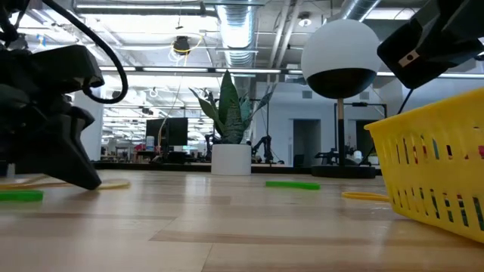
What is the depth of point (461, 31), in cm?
15.2
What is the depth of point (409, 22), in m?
0.246
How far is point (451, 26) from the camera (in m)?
0.153
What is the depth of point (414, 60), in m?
0.266
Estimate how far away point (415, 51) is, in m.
0.249
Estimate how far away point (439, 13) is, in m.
0.197
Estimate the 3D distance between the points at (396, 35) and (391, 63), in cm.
3.0
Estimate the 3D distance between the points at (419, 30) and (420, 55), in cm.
3.4
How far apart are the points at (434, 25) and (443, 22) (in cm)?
1.4
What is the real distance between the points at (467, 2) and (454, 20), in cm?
1.8
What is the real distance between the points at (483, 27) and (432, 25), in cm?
4.5
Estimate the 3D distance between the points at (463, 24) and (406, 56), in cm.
11.3
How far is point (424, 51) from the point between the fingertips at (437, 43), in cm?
0.8
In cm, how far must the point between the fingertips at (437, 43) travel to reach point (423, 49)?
0.9
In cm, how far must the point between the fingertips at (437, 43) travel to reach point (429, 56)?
0.9
